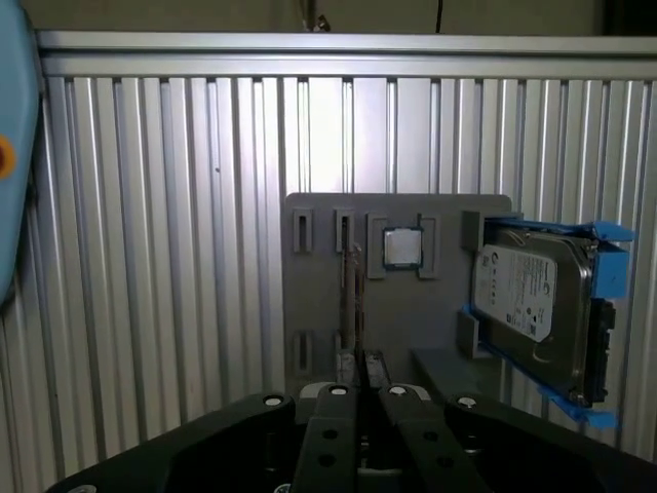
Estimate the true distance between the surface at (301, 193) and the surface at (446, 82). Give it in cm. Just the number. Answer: 16.0
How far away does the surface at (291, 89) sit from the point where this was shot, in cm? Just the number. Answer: 34.8
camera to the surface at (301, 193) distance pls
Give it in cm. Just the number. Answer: 35.4
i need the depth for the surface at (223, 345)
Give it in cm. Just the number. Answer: 37.5
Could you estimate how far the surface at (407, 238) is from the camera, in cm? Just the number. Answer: 35.0
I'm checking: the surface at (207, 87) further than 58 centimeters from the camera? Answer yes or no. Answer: No
